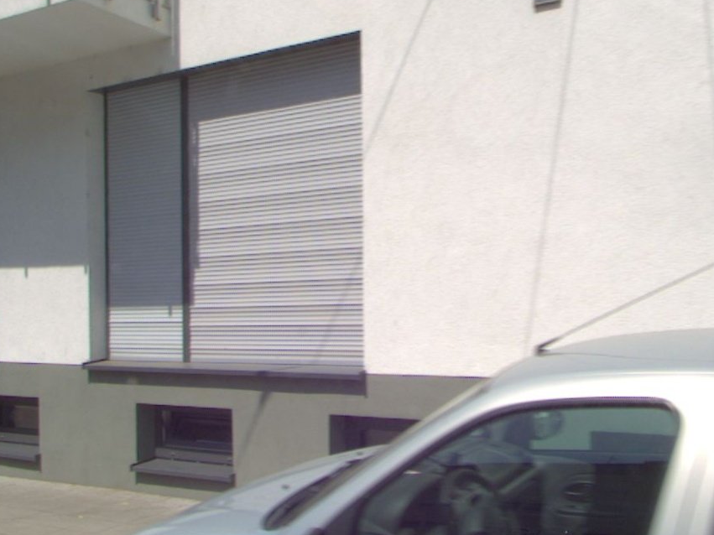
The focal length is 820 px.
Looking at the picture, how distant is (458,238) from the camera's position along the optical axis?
5566 millimetres

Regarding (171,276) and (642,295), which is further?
(171,276)

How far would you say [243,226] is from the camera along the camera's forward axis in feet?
22.3

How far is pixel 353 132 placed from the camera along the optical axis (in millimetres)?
6269

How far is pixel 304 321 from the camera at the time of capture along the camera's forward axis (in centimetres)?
643

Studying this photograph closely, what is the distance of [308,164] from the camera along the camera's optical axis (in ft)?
21.3

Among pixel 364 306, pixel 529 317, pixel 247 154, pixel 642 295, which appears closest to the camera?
pixel 642 295

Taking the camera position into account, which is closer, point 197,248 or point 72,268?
point 197,248

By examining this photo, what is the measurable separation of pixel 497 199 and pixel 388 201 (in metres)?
0.83

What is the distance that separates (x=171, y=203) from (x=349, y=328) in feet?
6.94

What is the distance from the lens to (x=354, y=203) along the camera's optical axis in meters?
6.23

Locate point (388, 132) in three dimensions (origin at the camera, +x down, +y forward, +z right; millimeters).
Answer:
(-913, 5902, 222)

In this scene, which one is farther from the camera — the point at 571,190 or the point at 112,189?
the point at 112,189

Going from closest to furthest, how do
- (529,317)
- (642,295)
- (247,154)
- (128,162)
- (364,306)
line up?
(642,295) < (529,317) < (364,306) < (247,154) < (128,162)

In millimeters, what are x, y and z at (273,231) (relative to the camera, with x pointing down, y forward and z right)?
(-271, 6632, -658)

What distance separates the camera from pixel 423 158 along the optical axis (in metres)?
5.72

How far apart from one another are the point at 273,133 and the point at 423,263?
1.80 meters

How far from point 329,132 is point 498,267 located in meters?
1.81

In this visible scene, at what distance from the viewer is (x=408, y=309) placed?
5765 millimetres

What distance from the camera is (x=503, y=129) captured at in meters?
5.41

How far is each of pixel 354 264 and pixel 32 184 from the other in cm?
358

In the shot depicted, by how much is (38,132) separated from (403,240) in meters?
4.06

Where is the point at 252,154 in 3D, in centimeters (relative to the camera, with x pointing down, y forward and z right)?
(-87, 680, -84)
